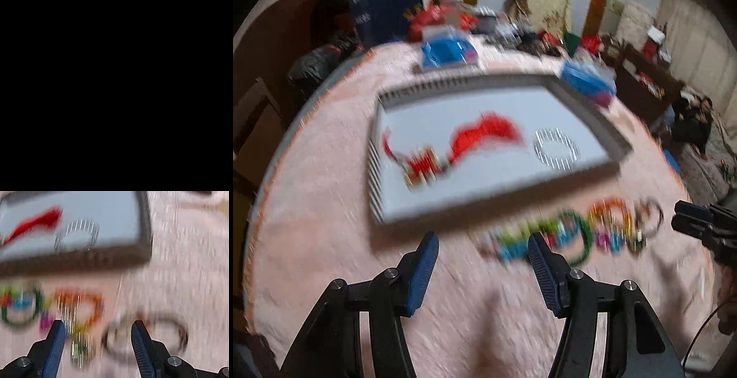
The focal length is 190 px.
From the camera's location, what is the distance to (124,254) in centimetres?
20.9

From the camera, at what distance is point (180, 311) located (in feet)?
0.592

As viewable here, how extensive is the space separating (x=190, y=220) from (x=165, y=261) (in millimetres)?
85

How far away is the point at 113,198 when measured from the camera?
0.987ft

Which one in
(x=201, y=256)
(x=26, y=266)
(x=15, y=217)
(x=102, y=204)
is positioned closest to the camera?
(x=201, y=256)

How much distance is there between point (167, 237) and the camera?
0.236m

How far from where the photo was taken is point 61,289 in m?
0.221

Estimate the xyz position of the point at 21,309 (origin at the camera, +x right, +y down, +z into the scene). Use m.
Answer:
(-0.116, 0.033, 0.215)

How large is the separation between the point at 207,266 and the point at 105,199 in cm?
20.4

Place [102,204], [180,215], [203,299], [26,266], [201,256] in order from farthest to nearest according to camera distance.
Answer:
1. [102,204]
2. [180,215]
3. [26,266]
4. [201,256]
5. [203,299]

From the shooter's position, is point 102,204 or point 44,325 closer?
point 44,325

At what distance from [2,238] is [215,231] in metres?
0.361

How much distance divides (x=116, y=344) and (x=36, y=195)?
0.367m

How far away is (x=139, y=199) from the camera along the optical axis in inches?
11.17

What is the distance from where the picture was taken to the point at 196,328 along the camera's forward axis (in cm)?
16.8

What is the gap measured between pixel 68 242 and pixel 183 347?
202 mm

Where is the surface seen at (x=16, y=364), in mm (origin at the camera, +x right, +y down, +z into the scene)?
(-40, 34, 66)

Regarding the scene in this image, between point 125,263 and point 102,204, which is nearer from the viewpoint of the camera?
point 125,263

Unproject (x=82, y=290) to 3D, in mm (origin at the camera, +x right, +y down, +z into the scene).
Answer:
(-36, 7, 214)

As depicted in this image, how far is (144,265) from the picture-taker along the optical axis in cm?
21.7

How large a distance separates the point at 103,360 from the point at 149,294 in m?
0.083

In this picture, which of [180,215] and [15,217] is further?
[15,217]

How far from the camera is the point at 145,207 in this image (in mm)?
241
